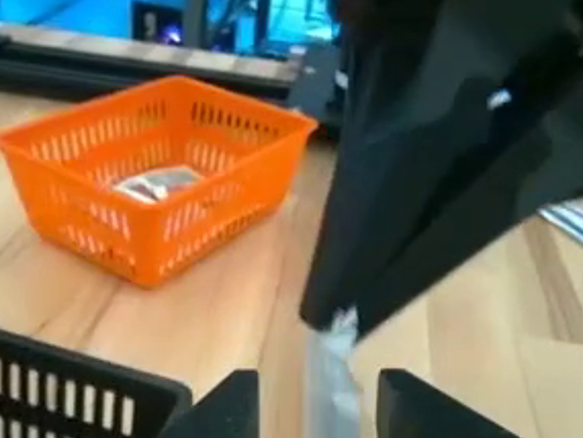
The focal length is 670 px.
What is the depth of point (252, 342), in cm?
32.0
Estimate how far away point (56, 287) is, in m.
0.341
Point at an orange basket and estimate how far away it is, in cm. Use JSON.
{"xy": [172, 121], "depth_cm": 45.3}
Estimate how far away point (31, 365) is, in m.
0.222
